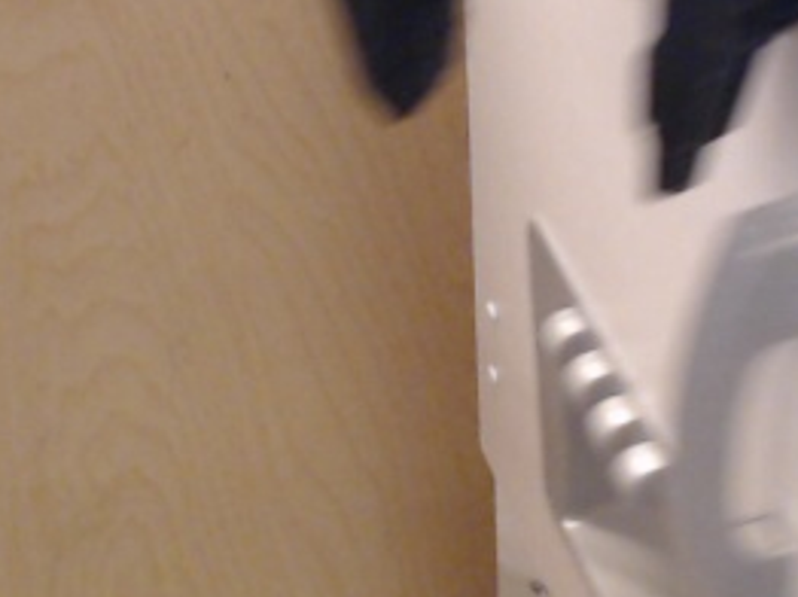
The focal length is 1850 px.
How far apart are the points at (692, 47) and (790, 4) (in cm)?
1.8
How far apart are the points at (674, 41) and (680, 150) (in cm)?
2.4
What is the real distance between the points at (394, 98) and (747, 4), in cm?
7.8
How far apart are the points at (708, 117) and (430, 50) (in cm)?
6.9
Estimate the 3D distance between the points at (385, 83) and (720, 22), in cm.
7.4
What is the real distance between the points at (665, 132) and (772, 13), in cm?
3.0
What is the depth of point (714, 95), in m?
0.324
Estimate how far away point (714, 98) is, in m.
0.325
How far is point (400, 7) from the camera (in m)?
0.352
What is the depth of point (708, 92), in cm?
32.3
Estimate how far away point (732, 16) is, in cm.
31.2
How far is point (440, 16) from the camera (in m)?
0.370
